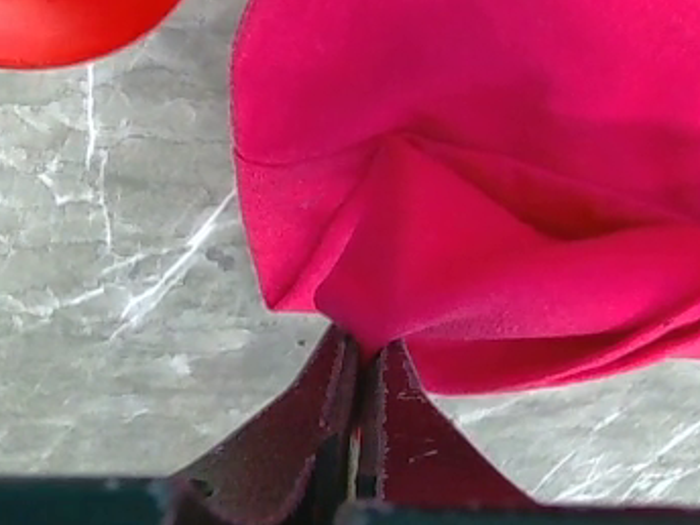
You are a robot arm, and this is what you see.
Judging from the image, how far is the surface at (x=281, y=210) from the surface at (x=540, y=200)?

The surface at (x=281, y=210) and the surface at (x=540, y=200) sit about 0.064m from each other.

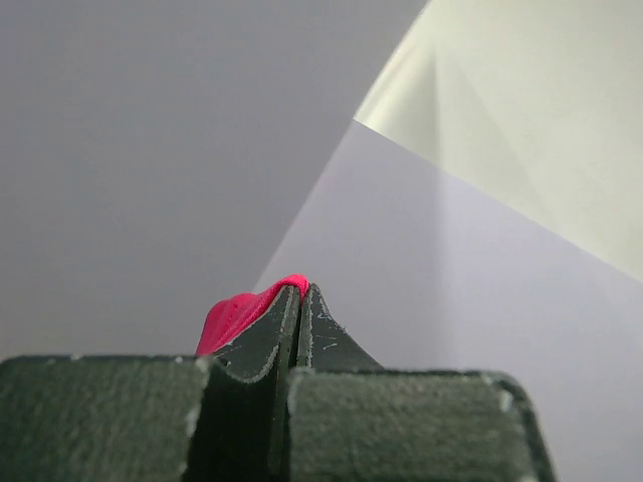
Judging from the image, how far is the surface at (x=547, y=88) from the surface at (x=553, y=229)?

The surface at (x=547, y=88) and the surface at (x=553, y=229) sit about 0.296m from each other.

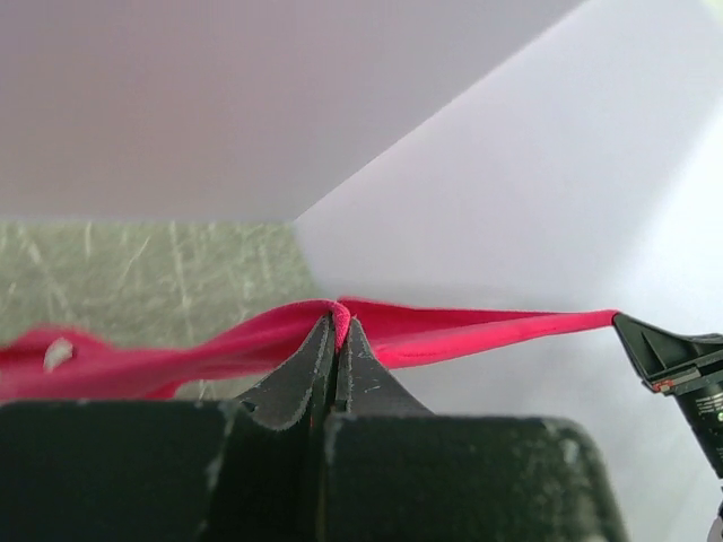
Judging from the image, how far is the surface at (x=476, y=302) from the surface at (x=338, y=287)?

The surface at (x=476, y=302) and the surface at (x=338, y=287) sit about 0.330m from each other.

